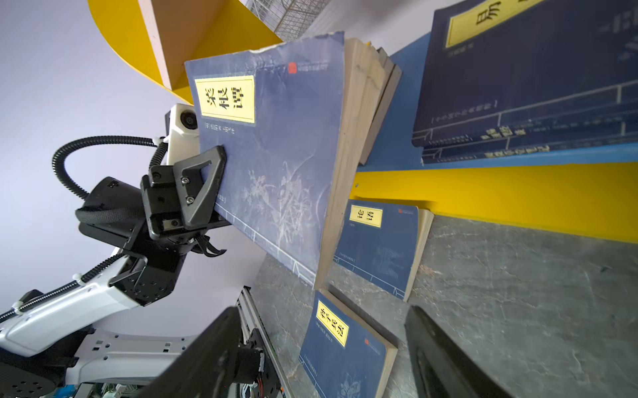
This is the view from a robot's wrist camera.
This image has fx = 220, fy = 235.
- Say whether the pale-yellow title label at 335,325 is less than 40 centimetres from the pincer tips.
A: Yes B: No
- A: Yes
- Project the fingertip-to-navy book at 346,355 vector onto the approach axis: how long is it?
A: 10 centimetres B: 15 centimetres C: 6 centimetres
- B: 15 centimetres
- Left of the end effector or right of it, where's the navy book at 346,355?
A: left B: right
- B: right
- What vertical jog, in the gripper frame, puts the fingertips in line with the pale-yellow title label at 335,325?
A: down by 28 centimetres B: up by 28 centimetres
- A: down by 28 centimetres
